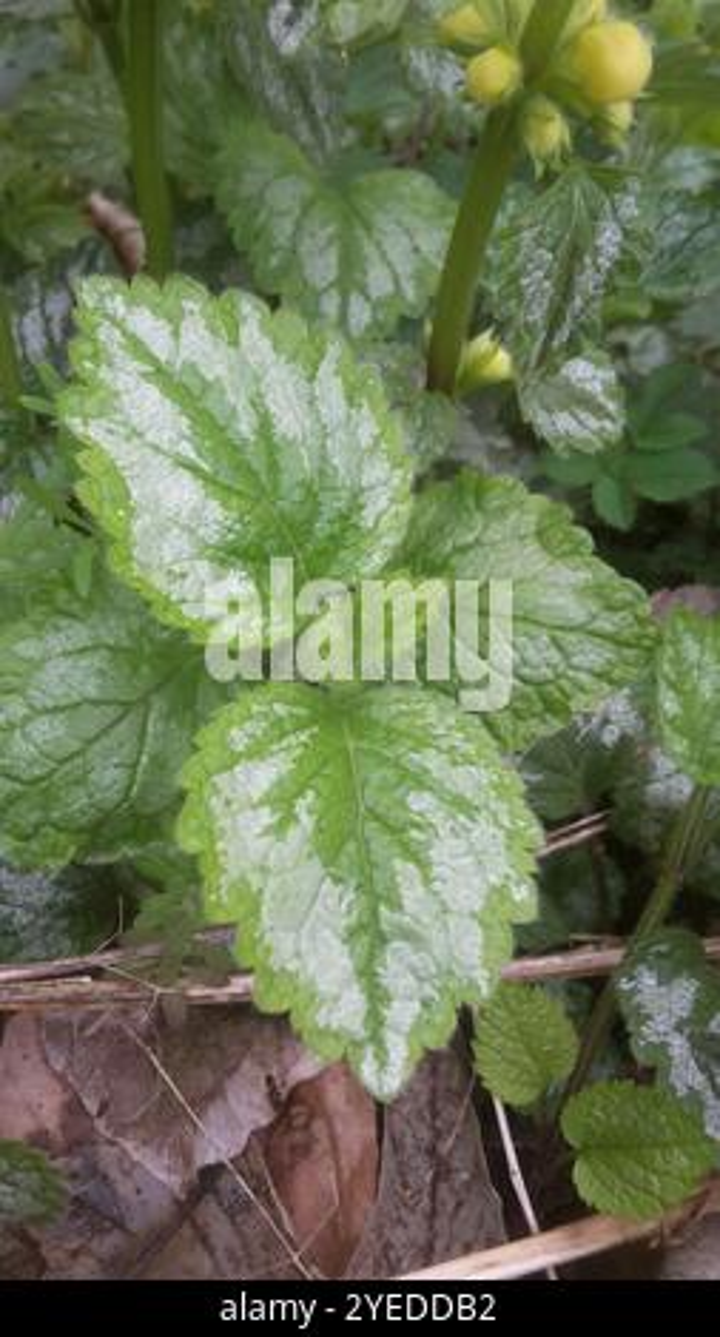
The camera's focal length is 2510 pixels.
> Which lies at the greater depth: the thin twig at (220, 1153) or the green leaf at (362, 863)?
The thin twig.
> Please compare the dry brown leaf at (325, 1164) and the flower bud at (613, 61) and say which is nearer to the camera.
The flower bud.
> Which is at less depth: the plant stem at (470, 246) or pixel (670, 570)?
The plant stem at (470, 246).
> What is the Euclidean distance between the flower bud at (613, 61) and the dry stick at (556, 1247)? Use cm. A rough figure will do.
Approx. 19 cm.
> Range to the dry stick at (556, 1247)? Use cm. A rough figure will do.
Approx. 42 cm.
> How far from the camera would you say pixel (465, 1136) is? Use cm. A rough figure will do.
Approx. 44 cm.
